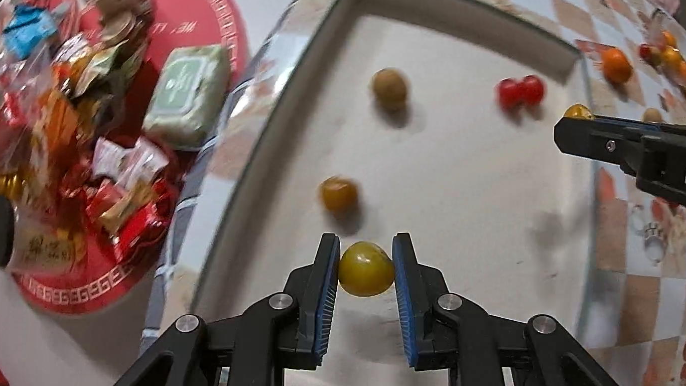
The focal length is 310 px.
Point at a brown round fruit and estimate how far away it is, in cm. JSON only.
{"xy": [389, 88], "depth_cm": 18.4}
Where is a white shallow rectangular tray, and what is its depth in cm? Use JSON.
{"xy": [482, 187], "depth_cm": 18.7}
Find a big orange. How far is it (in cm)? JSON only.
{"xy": [618, 70], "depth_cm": 22.8}
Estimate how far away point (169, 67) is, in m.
0.36
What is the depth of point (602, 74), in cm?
24.9
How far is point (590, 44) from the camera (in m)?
0.26
